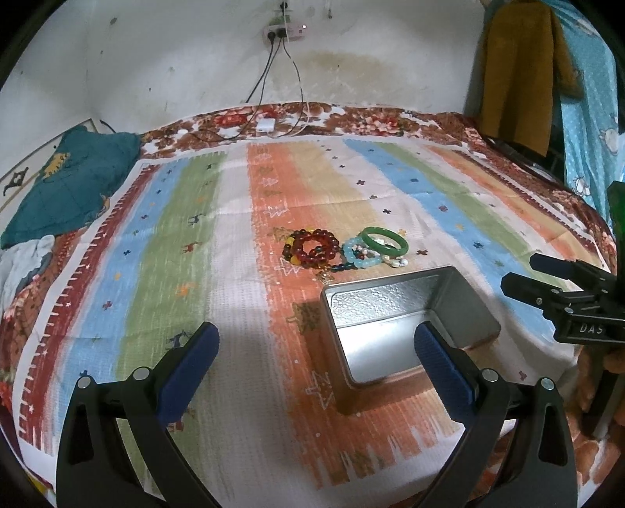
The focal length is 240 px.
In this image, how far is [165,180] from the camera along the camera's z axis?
52.0 cm

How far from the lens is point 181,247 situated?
1.078 ft

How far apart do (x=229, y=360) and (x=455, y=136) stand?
1.287 m

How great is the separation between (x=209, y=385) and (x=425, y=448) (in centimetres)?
20.0

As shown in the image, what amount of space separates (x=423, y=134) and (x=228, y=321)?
1.099m

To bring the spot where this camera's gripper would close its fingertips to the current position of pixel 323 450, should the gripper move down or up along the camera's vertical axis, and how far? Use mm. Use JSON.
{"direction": "down", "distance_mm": 118}

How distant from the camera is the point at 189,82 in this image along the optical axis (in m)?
0.736

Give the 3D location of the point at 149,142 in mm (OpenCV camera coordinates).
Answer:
(-680, -474, 720)

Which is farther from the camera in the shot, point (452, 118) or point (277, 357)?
point (452, 118)

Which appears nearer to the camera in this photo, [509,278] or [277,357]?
[509,278]

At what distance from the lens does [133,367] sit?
0.179 meters

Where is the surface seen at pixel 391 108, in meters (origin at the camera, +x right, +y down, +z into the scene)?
(0.385, -0.774, 1.022)

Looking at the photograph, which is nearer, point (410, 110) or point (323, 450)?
point (323, 450)

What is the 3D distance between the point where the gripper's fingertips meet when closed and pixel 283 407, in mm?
106

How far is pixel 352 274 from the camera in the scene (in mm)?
308

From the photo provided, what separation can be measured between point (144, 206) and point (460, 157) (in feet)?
3.564

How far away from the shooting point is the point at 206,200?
0.436 metres

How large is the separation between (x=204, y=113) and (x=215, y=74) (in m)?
0.191

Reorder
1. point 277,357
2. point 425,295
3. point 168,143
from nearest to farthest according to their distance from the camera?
point 277,357 → point 425,295 → point 168,143

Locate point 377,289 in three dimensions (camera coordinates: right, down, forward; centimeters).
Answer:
(5.5, 2.9, 21.3)

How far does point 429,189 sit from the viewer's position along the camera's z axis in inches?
19.81

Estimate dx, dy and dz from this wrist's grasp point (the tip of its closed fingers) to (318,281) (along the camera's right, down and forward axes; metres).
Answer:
(0.003, -0.006, 0.164)

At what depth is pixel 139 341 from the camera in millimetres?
205

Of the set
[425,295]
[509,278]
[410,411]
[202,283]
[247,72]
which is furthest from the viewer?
[247,72]

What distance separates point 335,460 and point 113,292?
346 millimetres

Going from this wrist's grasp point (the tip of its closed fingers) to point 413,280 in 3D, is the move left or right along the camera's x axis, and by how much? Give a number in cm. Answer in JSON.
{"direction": "right", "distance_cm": 9.4}

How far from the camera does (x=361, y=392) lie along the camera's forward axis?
0.137 meters
